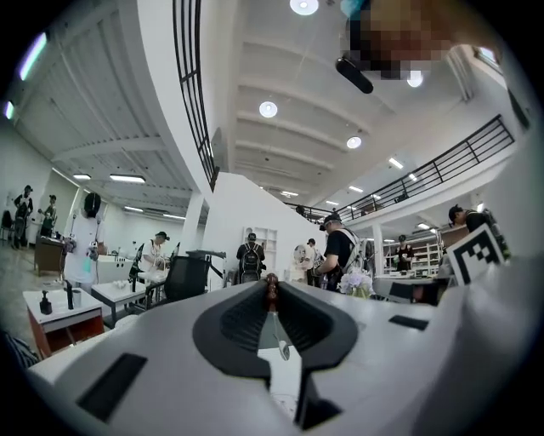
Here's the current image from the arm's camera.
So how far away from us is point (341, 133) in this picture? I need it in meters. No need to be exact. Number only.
5.1

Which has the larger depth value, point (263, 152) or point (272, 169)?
point (272, 169)

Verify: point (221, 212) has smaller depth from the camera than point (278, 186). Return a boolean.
true

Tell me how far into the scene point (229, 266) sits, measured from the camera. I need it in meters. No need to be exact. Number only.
3.4

